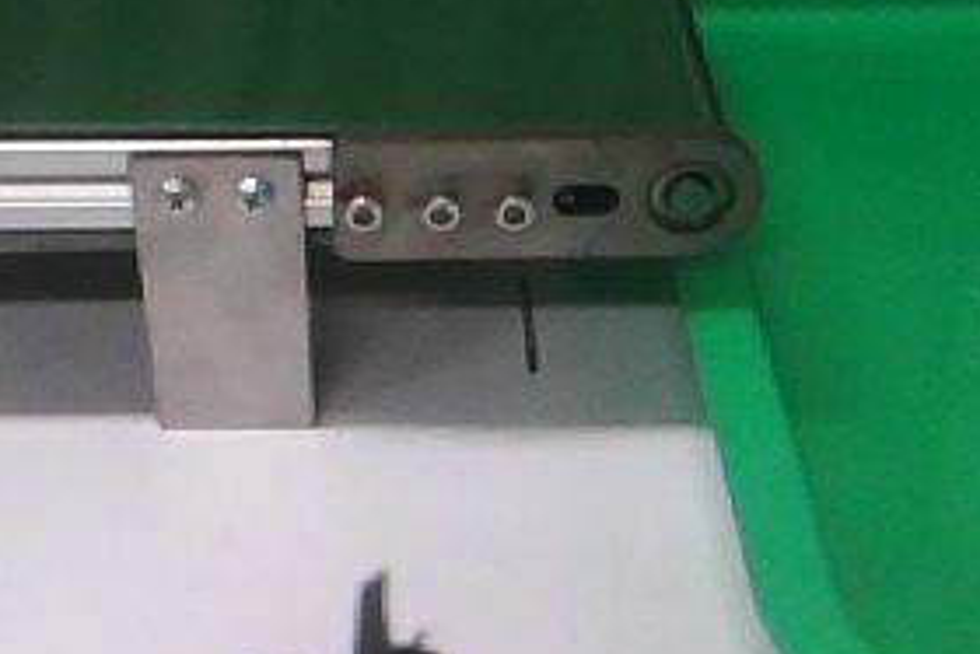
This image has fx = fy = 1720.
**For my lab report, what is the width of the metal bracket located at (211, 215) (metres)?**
I'd say 0.032 metres.

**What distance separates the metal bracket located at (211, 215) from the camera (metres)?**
The metal bracket located at (211, 215) sits about 0.335 metres away.

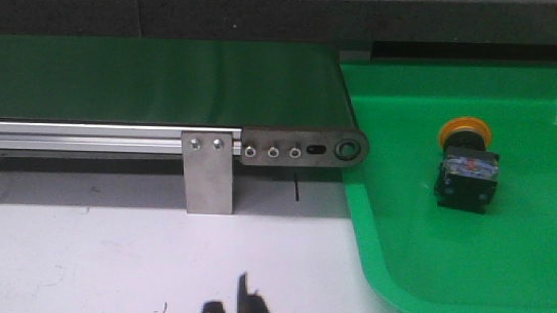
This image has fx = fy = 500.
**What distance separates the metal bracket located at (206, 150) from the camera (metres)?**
The metal bracket located at (206, 150) sits about 0.331 metres away.

